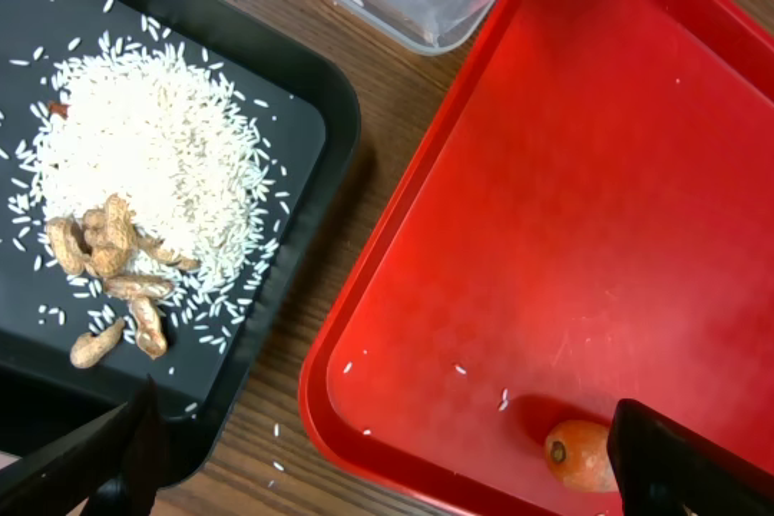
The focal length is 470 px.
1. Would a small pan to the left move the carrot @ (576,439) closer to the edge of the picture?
yes
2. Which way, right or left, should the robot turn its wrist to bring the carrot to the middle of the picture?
right
